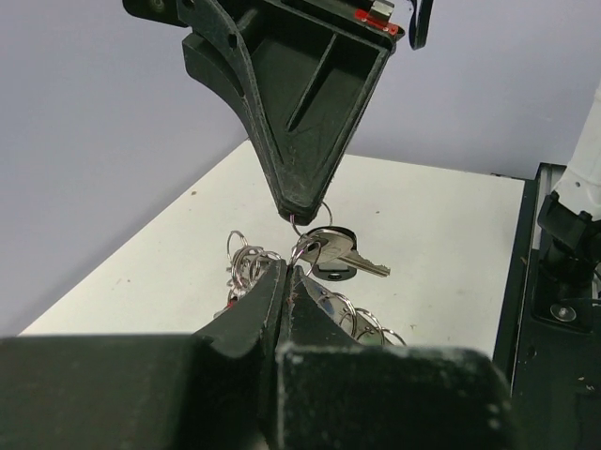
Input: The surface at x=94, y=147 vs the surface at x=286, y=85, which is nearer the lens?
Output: The surface at x=286, y=85.
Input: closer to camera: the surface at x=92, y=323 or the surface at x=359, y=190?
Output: The surface at x=92, y=323.
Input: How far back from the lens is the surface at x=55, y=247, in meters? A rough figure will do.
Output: 0.67m.
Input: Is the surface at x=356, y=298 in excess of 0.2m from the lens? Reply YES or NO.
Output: YES.
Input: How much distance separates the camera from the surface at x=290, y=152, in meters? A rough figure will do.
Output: 0.14m.
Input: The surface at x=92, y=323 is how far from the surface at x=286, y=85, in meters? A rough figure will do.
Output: 0.62m.
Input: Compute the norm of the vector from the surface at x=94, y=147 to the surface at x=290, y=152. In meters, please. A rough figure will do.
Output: 0.67m.
